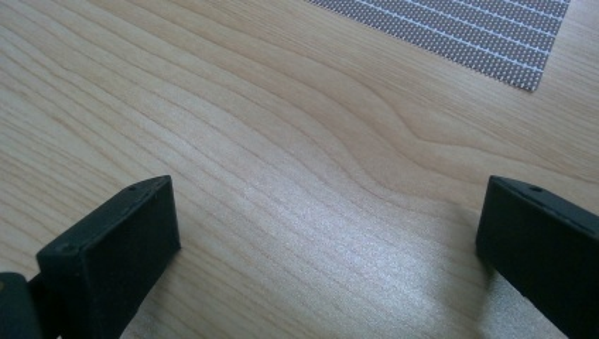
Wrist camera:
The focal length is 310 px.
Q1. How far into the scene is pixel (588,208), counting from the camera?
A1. 10.1 cm or so.

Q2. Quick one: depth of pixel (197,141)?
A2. 11.3 cm from the camera.

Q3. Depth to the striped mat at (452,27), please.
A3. It's about 13.9 cm away.

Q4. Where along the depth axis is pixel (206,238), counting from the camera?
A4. The camera is 9.7 cm from pixel (206,238).

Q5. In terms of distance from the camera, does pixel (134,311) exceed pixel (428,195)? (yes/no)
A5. no

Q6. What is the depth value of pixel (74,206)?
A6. Approximately 10.2 cm.

